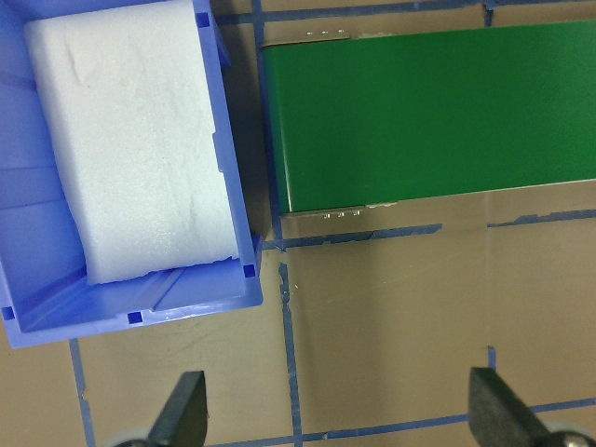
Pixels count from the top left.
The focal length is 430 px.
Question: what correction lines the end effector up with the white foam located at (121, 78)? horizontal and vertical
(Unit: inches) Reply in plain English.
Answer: About 7in left and 7in up.

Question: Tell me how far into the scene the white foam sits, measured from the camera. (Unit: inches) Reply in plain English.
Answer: Maybe 16in.

